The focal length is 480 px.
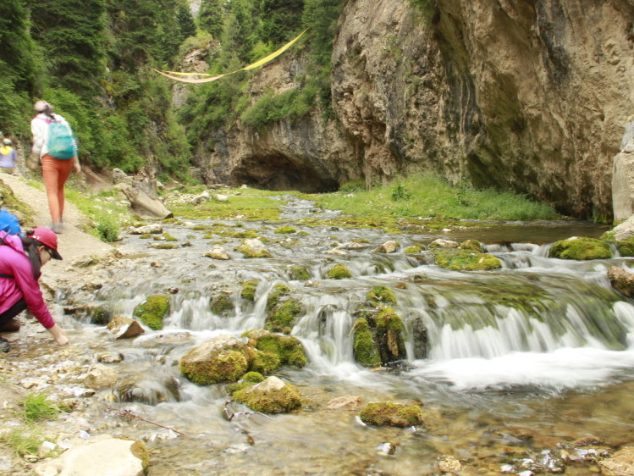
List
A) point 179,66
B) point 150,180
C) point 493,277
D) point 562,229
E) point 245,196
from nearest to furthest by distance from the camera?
1. point 493,277
2. point 562,229
3. point 150,180
4. point 245,196
5. point 179,66

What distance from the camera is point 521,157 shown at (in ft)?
49.8

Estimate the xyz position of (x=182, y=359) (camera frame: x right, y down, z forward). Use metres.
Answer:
(-1.26, 1.14, 4.65)

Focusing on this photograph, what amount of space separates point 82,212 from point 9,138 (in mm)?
7011

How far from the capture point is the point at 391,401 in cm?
427

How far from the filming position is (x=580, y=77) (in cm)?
1134

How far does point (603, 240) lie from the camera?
8648 millimetres

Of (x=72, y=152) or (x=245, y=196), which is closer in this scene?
(x=72, y=152)

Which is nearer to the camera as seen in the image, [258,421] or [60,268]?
[258,421]

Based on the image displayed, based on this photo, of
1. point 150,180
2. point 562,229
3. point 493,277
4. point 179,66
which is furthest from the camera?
point 179,66

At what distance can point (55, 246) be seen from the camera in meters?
4.81

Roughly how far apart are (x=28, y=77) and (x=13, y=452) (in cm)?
1899

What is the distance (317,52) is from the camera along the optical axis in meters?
32.5

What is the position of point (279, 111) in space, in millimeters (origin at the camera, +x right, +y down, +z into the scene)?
(-2788, -9648, 36458)

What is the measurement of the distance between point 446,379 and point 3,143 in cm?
1495

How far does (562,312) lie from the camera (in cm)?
598

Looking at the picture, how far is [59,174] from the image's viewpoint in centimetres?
845

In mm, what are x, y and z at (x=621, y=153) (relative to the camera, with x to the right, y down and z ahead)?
(6623, -1829, 10015)

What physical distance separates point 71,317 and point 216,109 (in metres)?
42.4

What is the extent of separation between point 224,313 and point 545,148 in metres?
11.5

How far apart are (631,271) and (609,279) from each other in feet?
3.07

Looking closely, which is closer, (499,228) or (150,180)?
(499,228)

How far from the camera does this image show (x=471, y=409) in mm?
4076
